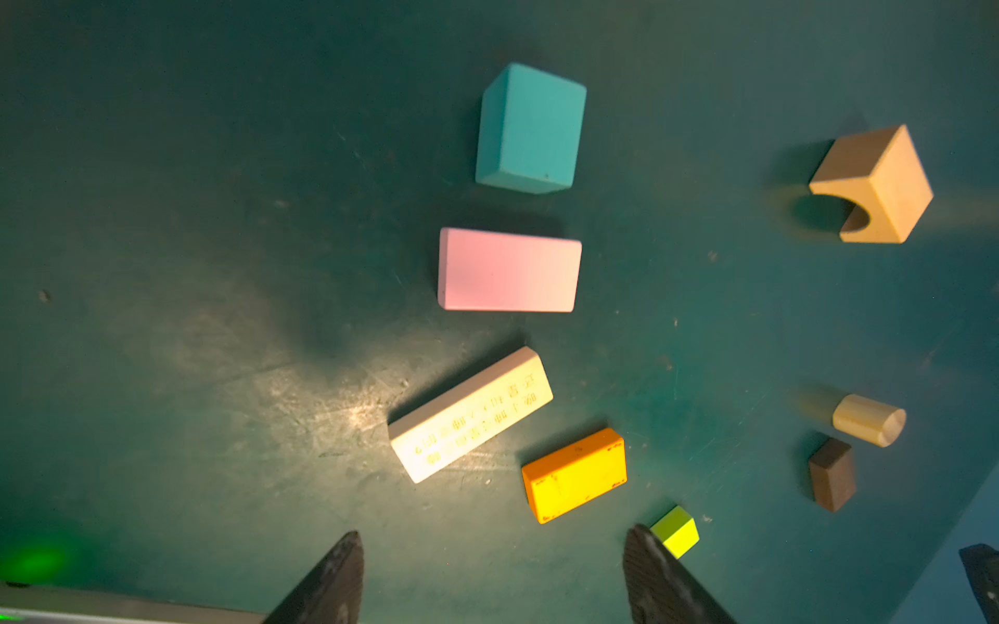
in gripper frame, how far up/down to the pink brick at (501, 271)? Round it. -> For the arm to point straight at the pink brick at (501, 271), its up/down shift in the tool frame is 5 centimeters up.
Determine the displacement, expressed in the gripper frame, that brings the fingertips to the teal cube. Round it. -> 2 centimeters to the right, 10 centimeters up and 7 centimeters forward from the fingertips.
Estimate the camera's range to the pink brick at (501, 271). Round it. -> 14 centimeters, roughly.
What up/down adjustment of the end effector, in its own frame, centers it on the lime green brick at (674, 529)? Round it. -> The gripper's vertical error to the lime green brick at (674, 529), expressed in its own frame, is 12 centimeters down.
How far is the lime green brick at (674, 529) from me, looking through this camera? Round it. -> The lime green brick at (674, 529) sits about 24 centimeters away.
